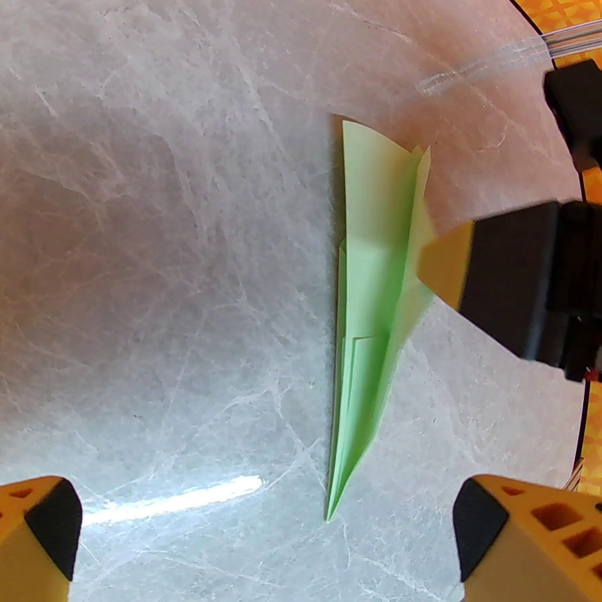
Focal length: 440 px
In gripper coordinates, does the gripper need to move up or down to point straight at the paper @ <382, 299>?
Down

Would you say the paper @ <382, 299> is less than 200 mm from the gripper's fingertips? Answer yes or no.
Yes

